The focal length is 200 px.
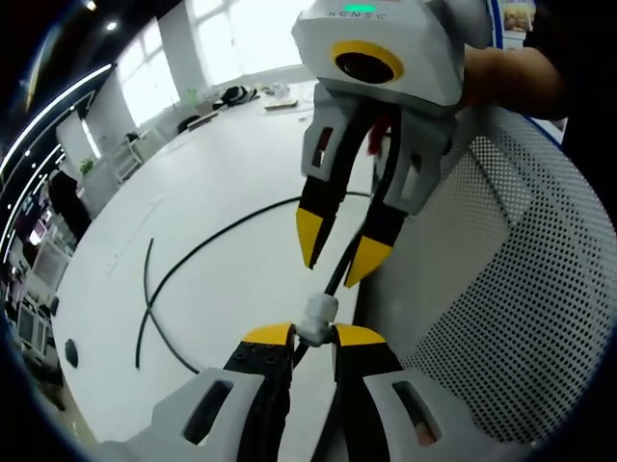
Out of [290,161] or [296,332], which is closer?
[296,332]

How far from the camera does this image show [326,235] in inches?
5.47

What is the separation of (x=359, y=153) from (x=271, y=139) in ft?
0.96

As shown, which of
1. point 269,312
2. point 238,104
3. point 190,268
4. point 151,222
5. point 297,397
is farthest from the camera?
point 238,104

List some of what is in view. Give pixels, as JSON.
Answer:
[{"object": "cable gland", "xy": [318, 316]}]

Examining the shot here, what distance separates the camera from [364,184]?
14.65 inches

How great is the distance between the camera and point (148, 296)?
26.8cm

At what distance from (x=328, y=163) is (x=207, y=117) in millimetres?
1335

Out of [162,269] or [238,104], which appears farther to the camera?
[238,104]

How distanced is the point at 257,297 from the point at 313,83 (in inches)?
66.20

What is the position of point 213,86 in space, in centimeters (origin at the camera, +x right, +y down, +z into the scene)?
(-126.4, -188.7, 189.3)

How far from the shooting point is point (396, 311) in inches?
8.48

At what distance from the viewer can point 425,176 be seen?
93mm

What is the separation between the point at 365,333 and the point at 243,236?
0.919 feet

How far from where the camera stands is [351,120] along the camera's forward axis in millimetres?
104

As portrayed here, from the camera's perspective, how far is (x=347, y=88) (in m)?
0.09

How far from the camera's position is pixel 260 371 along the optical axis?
6.1 cm

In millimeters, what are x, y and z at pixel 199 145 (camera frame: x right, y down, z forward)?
(-476, -367, 710)
